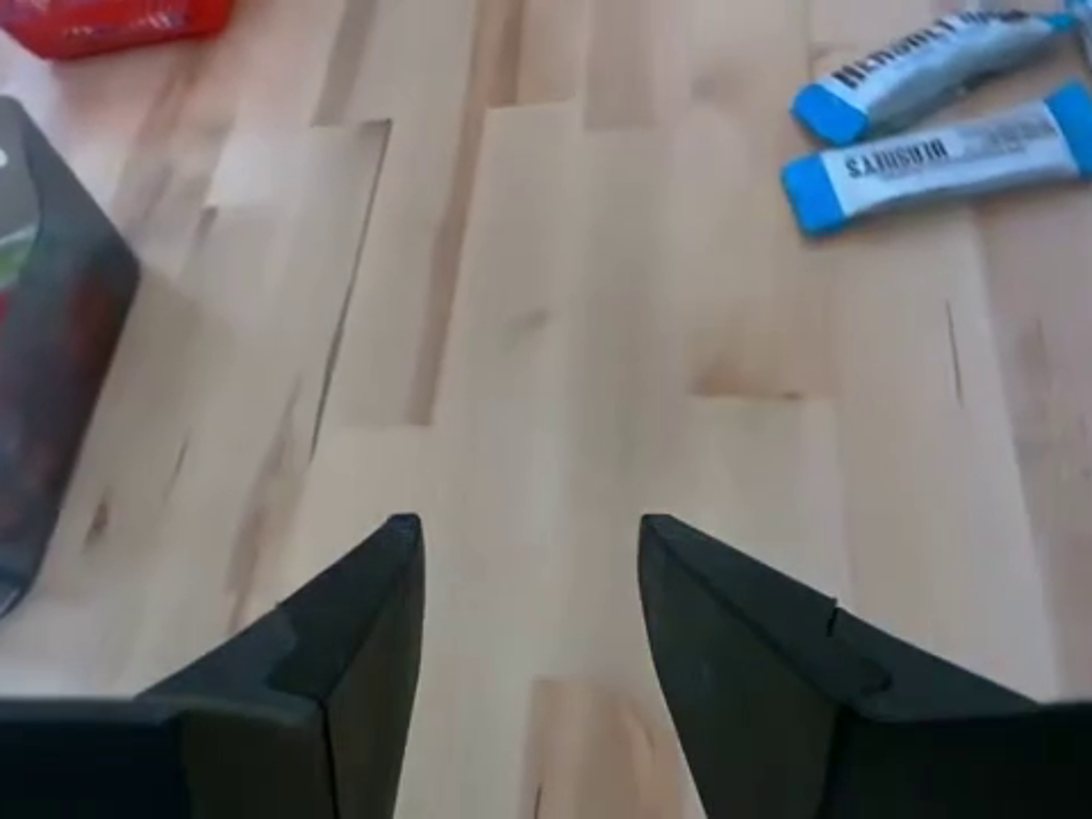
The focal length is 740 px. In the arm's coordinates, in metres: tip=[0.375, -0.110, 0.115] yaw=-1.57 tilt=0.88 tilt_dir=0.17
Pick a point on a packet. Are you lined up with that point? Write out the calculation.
Packet: pixel (1047, 139)
Going straight down, the gripper lands at: (590, 684)
Offset right in the picture ~ 0.163 m
Offset up in the picture ~ 0.159 m
Picture right, in the arm's axes = (cos(yaw), sin(yaw)) = (cos(-1.57), sin(-1.57)) = (0.001, -1.000)
Picture up, in the arm's axes = (-sin(yaw), cos(yaw)) = (1.000, 0.001)
Move = offset right * picture right + offset up * picture up = 0.163 * (0.001, -1.000) + 0.159 * (1.000, 0.001) = (0.159, -0.163) m
Goal = tip + move = (0.375, -0.110) + (0.159, -0.163) = (0.534, -0.273) m
Length of the move = sqrt(0.159**2 + (-0.163)**2) = 0.228 m
Lined up (within 0.02 m)? 0.228 >= 0.02, so no
